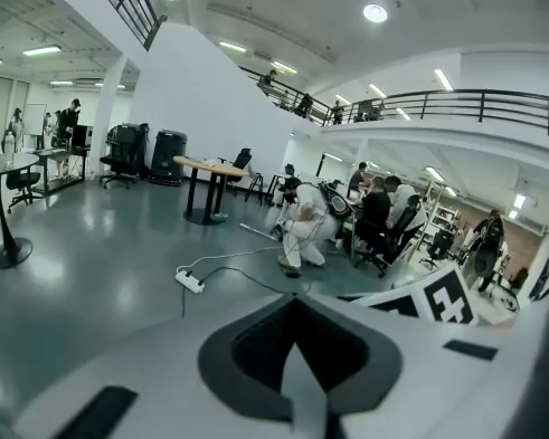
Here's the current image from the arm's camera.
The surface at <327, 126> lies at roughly 4.71 m from the camera.
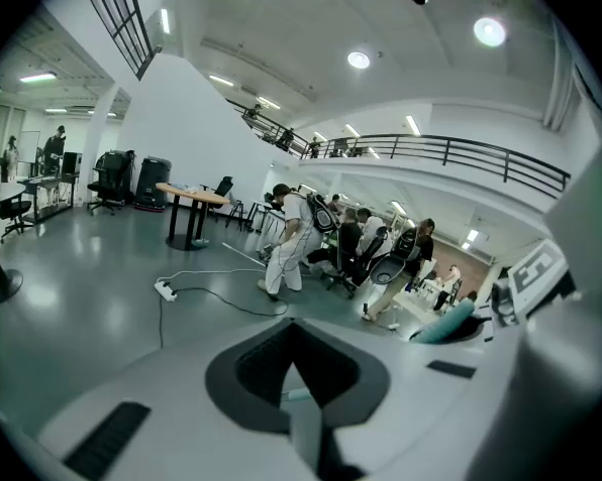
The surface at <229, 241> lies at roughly 2.46 m from the camera.
